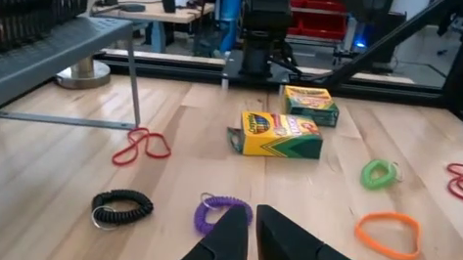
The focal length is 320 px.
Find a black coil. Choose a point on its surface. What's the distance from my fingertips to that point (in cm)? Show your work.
Where the fingertips would meet: pixel (253, 221), depth ≈ 11.0 cm
Black coil: pixel (119, 217), depth ≈ 27.5 cm
Forward = object depth - fingertip depth = 27.5 - 11.0 = 16.5 cm
Right of the fingertips ≈ -10.0 cm
Down from the fingertips ≈ 2.6 cm
Distance = sqrt(forward^2 + right^2 + down^2) = sqrt(16.5^2 + (-10.0)^2 + 2.6^2) = 19.5 cm
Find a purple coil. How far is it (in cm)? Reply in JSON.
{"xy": [217, 201], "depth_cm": 30.4}
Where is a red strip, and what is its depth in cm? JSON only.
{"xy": [461, 183], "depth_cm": 37.0}
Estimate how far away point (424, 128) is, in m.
0.499
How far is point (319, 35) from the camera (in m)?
3.496
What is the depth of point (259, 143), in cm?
38.3
